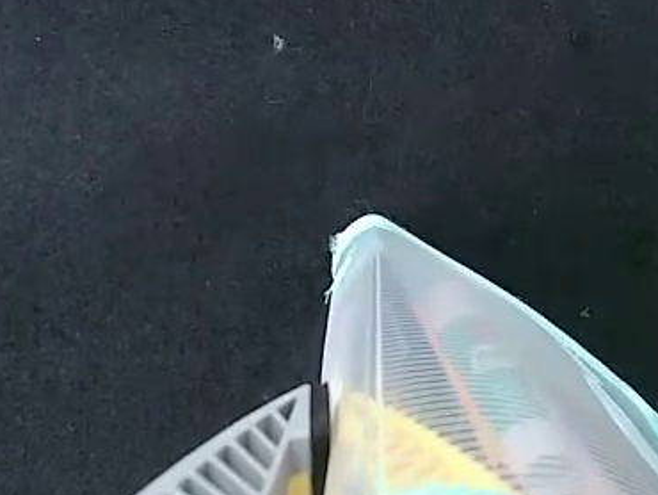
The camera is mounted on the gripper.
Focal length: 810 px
Range to point <299, 146>, in mm? Return JSON.
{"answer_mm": 199}
Point <601, 57> — depth, in mm? Return JSON.
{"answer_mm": 202}
Distance, point <333, 210> to point <127, 0>, in mm? Return JSON.
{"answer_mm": 69}
Depth to point <333, 210>, please. Use mm. Return JSON.
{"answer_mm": 201}
How far from point <208, 428> is point <587, 193>, in mm? Return JSON.
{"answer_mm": 112}
Please tell me the depth of point <498, 241> as seen from the camera. Use mm. Return JSON.
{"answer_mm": 203}
Range to point <587, 193>, in mm? Return JSON.
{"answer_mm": 204}
What's the distance to point <127, 0> from the camera position, in mm? Return JSON.
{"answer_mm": 195}
